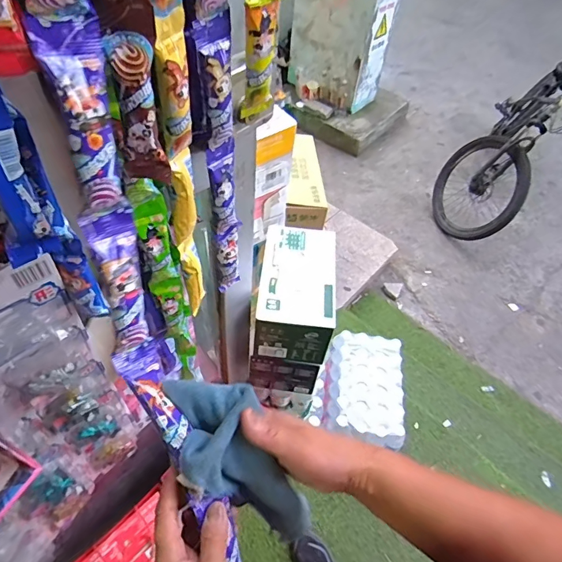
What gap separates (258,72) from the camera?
404 mm

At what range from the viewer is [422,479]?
0.36 metres

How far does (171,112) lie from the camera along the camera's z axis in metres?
0.37

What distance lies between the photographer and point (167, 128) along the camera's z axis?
0.38 m

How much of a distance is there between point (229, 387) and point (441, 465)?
1.39m

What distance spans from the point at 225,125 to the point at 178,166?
0.06 metres

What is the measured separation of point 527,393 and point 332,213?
1398 millimetres

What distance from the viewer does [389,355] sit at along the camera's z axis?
1.45m

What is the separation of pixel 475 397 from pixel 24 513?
1.95m

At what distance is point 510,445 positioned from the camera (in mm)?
1733

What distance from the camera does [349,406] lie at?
1.35 m

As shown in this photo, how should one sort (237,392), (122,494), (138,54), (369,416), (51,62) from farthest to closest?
(369,416) > (122,494) > (237,392) > (138,54) > (51,62)

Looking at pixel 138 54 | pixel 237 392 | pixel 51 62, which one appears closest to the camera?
pixel 51 62

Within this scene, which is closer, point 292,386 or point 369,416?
point 292,386

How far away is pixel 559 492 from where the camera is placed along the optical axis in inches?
64.48

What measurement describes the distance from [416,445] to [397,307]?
921mm

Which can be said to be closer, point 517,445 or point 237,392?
point 237,392

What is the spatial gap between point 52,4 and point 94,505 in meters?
1.01

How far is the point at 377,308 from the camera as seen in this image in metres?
2.29

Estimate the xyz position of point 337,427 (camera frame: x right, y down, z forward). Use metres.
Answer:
(0.172, 0.444, 1.284)

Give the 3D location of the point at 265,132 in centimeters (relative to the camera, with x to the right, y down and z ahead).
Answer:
(-4.2, -40.9, 116.5)

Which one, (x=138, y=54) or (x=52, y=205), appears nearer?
(x=138, y=54)

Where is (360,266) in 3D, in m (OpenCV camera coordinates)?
(0.428, -0.079, 2.286)
